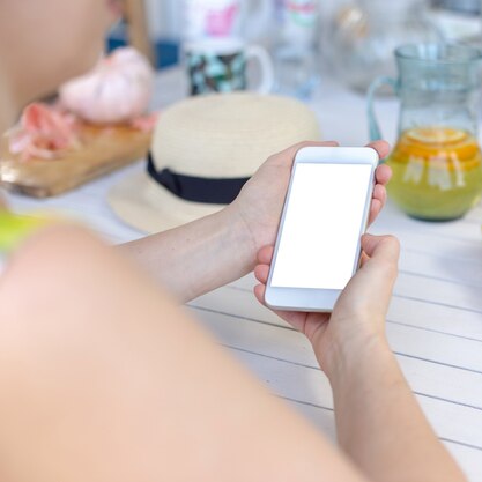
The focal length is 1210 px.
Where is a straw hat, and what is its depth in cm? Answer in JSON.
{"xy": [207, 156], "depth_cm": 122.6}
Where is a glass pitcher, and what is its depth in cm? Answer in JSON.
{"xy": [435, 130], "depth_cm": 122.9}
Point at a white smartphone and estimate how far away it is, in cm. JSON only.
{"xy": [321, 227], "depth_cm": 104.8}
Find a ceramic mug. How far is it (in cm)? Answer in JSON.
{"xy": [225, 66], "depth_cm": 150.4}
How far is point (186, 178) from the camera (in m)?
1.23
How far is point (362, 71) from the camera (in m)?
1.69
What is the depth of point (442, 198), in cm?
122.8
